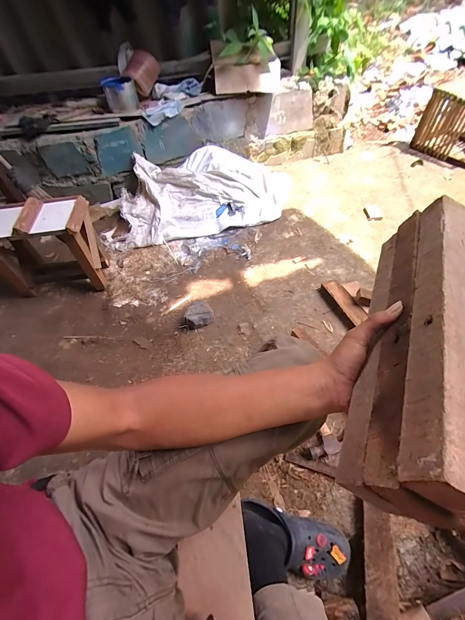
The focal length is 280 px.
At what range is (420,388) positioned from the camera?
231mm

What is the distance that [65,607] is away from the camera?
26.7cm

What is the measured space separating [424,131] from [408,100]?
20.91 inches

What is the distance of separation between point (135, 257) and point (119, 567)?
1.140 meters

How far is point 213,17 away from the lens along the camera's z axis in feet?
4.596

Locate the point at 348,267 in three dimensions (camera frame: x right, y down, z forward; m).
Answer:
(0.471, -0.173, 1.152)

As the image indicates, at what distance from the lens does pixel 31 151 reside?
4.525 feet

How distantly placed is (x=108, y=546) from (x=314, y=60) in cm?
204.9

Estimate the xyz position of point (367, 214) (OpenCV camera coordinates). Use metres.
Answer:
(0.643, -0.455, 1.356)

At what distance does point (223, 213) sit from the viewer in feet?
4.450

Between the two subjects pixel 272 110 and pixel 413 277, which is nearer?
pixel 413 277

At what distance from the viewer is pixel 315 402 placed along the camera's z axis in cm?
32.9

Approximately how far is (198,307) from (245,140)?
43.04 inches

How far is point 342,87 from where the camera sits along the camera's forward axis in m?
1.519

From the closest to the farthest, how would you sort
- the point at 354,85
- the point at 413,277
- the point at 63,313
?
the point at 413,277 → the point at 63,313 → the point at 354,85

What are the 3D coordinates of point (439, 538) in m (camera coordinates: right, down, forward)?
(0.470, 0.518, 0.646)

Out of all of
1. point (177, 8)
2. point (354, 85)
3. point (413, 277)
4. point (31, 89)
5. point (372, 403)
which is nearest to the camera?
point (372, 403)

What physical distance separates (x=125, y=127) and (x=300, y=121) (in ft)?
3.066

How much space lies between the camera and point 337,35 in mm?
1410

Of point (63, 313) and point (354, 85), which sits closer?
point (63, 313)

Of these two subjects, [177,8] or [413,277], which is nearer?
[413,277]

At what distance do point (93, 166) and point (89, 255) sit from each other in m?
0.671

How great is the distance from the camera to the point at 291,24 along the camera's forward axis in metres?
1.473
